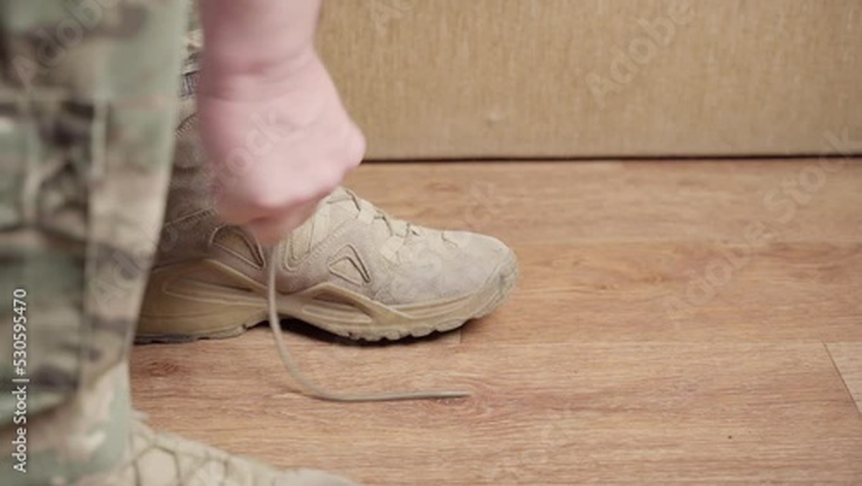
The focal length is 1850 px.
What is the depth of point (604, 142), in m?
1.78
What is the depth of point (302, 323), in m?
1.54
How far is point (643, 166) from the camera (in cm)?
179.1
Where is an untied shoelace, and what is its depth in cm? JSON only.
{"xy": [318, 388], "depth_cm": 145.0}
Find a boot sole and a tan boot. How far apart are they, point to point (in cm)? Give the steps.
Boot sole: pixel (318, 305), depth ≈ 150.9 cm
Tan boot: pixel (312, 267), depth ≈ 148.9 cm
Offset in the image plane ≈ 3.1 cm
Depth offset = 150.9 - 148.9 = 2.0 cm
Straight-line distance = √(offset in the image plane² + depth offset²) = √(3.1² + 2.0²) = 3.7 cm
